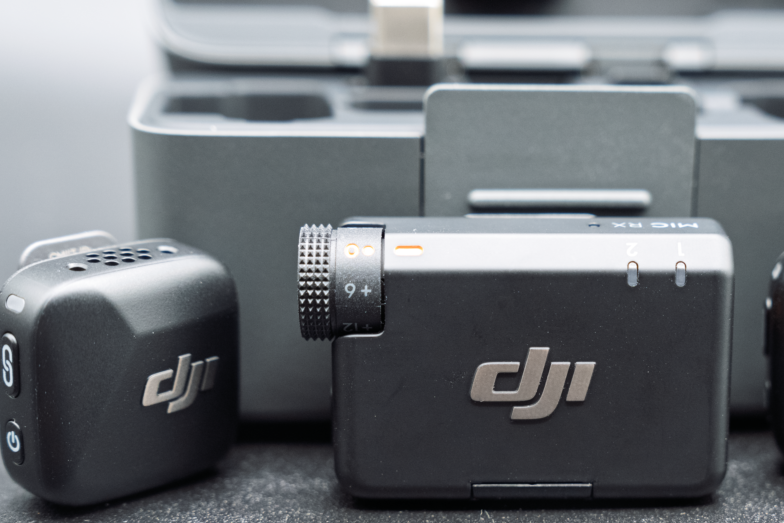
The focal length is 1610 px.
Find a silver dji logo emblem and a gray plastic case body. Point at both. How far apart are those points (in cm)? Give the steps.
Silver dji logo emblem: at (533, 383), depth ≈ 17.8 cm
Gray plastic case body: at (387, 170), depth ≈ 19.3 cm
Offset across the image ≈ 3.1 cm
Depth offset = 19.3 - 17.8 = 1.5 cm
Straight-line distance = √(offset across the image² + depth offset²) = √(3.1² + 1.5²) = 3.4 cm
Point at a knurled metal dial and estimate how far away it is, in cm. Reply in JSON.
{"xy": [314, 281], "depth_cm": 17.4}
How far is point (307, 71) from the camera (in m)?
0.243
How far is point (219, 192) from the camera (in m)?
0.193
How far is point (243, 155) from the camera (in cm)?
19.1
